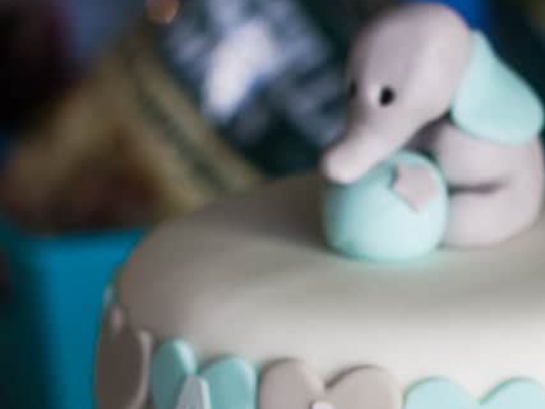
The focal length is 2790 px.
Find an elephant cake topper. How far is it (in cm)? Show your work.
Pixel: (432, 141)
Edges: (414, 258), (449, 10)
Size in the image = sqrt((449 - 414)**2 + (258 - 10)**2) = 250 px
Physical size ~ 6.0 cm
Distance = focal length * physical size / size in the image = 2790 * 6.0 / 250 = 67.0 cm
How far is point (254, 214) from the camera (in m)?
0.72
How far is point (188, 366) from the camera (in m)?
0.66
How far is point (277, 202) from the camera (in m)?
0.73
